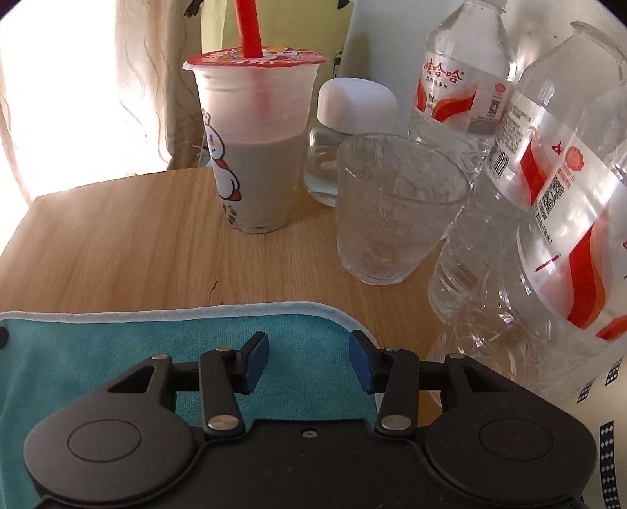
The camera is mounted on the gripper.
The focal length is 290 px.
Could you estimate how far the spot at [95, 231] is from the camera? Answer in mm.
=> about 226 millimeters
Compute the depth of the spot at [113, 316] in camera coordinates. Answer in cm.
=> about 17.1 centimeters
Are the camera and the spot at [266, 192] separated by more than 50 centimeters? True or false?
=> false
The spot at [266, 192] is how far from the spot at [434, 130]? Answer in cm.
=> about 12.8 centimeters
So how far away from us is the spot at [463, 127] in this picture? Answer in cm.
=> about 15.6 centimeters
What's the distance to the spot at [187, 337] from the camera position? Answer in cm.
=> about 16.9 centimeters
